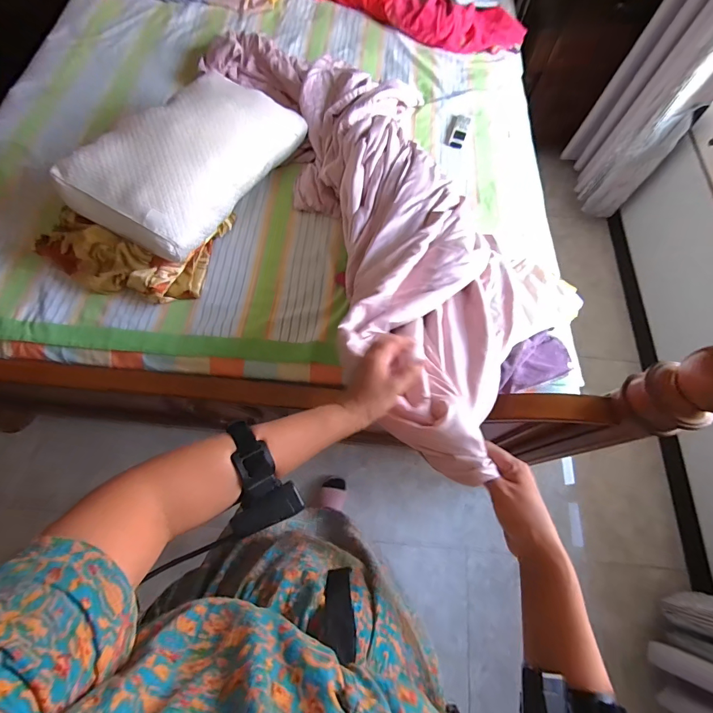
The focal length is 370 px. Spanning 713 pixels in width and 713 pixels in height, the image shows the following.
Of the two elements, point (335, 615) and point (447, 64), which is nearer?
point (335, 615)

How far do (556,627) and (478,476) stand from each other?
14.7 cm

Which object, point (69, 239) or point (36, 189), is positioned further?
point (36, 189)

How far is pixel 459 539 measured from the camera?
4.289 ft

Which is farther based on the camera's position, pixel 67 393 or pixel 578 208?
pixel 578 208

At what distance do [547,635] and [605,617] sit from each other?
1.41 meters

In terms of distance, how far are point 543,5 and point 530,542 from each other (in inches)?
96.70

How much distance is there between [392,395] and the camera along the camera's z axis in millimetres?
444

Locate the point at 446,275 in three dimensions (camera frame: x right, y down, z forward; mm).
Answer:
(170, -153, 696)

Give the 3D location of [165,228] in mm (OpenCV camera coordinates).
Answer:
(-411, -277, 797)

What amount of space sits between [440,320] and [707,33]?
1.51 m

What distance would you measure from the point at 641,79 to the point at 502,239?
127.0cm

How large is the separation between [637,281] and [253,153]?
1720 millimetres

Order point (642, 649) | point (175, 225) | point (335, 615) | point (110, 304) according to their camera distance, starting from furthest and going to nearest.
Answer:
point (642, 649) → point (110, 304) → point (175, 225) → point (335, 615)

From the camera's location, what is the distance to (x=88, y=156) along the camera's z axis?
0.81m

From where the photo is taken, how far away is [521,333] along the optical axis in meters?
0.85

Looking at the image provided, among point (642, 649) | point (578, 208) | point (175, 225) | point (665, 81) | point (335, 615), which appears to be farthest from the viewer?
point (578, 208)

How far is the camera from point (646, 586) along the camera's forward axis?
50.48 inches

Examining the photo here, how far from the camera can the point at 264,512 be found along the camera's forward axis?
37.4 cm

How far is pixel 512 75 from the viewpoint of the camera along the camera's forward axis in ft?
4.68

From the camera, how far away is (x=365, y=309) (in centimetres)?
63.0

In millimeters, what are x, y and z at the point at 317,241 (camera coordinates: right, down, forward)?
(-106, -316, 1012)

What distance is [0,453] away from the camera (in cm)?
138.9
